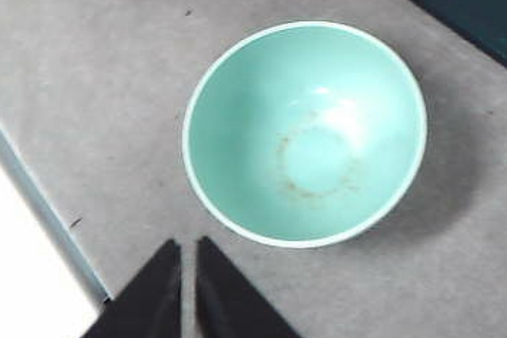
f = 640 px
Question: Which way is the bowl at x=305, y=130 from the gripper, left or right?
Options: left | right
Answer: right

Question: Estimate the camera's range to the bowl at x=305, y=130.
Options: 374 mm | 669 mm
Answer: 374 mm

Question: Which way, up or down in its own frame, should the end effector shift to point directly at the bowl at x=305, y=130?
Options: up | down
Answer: down

